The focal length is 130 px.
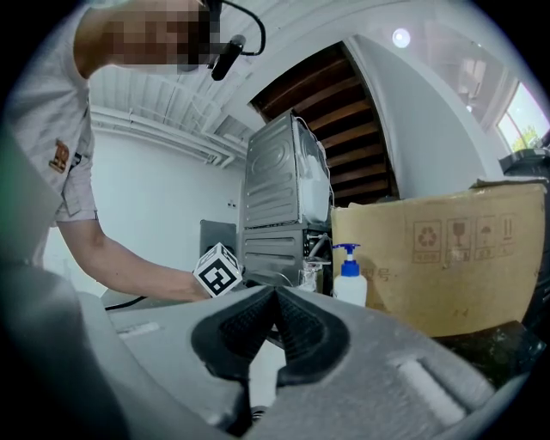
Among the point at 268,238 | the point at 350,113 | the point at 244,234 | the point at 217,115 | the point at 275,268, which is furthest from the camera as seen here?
the point at 217,115

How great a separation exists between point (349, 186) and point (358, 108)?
3.960ft

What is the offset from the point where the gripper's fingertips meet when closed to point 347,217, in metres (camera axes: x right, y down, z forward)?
(0.150, -0.054, 0.133)

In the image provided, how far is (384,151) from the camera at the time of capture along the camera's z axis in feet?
4.151

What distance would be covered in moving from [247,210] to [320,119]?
1.463 m

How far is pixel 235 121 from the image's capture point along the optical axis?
1.717m

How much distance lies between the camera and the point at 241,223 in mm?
2652

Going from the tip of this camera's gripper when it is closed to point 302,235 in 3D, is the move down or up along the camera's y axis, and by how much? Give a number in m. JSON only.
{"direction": "down", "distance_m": 0.033}

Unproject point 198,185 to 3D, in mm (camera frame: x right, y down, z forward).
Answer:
(-1391, -593, 2075)

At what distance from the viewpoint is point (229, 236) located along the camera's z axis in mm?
2249

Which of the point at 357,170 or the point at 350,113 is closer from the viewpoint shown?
the point at 350,113

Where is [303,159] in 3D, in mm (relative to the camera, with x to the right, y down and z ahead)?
(175, -374, 771)

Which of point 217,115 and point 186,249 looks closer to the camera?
point 217,115

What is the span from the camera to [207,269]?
0.672ft

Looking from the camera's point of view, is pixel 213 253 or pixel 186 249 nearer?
pixel 213 253

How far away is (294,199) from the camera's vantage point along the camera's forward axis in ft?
2.238

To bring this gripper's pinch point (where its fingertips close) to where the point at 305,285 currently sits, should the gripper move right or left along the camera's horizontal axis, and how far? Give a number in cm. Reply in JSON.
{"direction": "right", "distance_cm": 6.9}

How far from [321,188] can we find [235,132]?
198.1 cm

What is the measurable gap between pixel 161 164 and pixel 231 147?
121.9 cm

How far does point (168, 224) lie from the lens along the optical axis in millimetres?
1641

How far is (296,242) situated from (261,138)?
86.4cm

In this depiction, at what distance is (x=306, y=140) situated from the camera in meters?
0.859

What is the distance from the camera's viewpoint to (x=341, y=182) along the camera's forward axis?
6.190 feet

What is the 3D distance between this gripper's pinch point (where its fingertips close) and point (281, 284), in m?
0.627

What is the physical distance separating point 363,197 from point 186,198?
3.028 metres

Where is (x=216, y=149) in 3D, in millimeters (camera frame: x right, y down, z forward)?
(-1063, -1215, 2027)

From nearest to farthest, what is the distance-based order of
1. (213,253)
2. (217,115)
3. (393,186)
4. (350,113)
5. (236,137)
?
1. (213,253)
2. (350,113)
3. (217,115)
4. (393,186)
5. (236,137)
